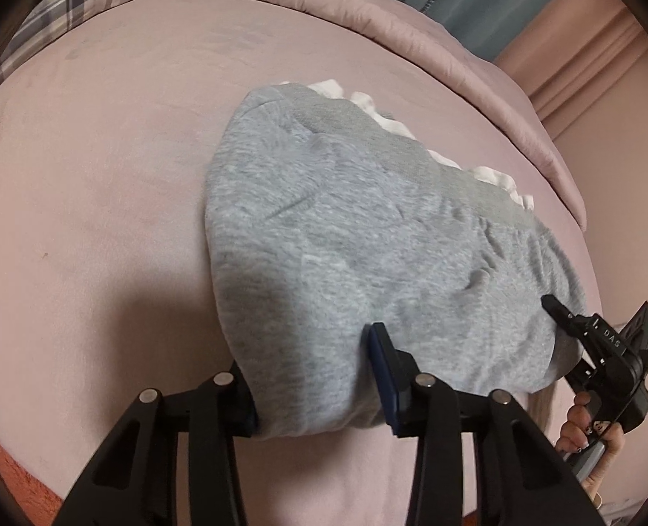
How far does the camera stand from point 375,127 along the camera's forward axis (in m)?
0.202

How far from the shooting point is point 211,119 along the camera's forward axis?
0.169 metres

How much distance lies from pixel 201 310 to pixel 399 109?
31.6 cm

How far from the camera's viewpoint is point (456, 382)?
0.440ft

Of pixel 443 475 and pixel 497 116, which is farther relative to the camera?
pixel 497 116

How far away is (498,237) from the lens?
209 millimetres

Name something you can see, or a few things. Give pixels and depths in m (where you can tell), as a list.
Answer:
- garment (372, 250): 0.151 m
- white frill (495, 178)
- bed (95, 199)

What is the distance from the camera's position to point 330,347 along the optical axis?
0.099m

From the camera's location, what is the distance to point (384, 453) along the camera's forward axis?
118mm

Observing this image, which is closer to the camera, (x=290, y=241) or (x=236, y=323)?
(x=236, y=323)

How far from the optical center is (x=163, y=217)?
0.432ft

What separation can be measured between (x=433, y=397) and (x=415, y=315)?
0.081 metres

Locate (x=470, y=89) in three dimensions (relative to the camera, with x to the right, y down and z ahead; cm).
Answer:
(33.1, -39.9, 42.8)

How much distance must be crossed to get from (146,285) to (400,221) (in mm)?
160

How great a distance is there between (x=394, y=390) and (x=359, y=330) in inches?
1.63

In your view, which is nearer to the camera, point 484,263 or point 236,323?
point 236,323

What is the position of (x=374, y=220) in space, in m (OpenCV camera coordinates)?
(0.032, -0.027, 0.161)

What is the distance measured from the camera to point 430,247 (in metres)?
0.170
